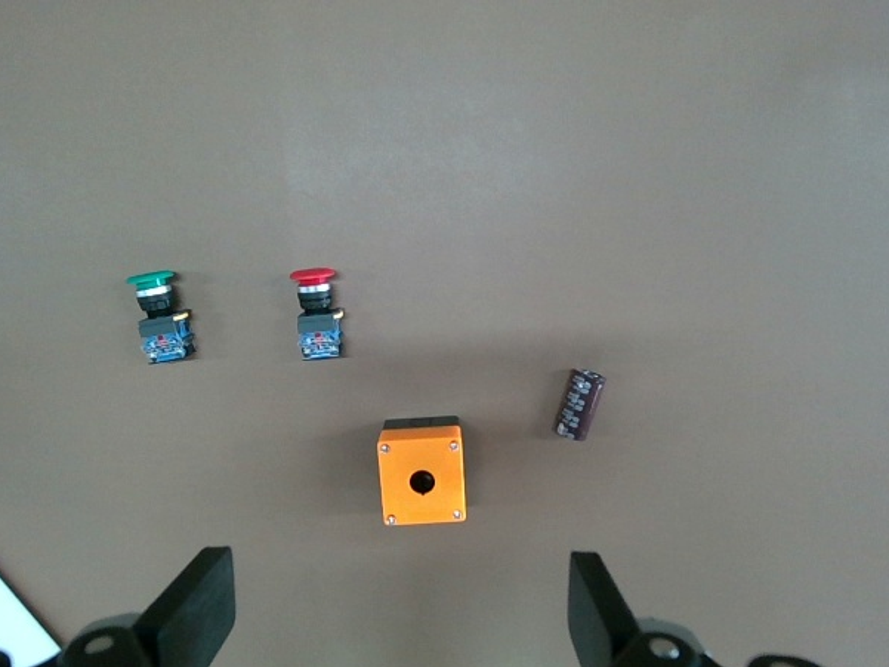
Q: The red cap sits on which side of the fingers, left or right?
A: left
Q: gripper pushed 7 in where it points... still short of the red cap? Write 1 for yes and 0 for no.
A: 1
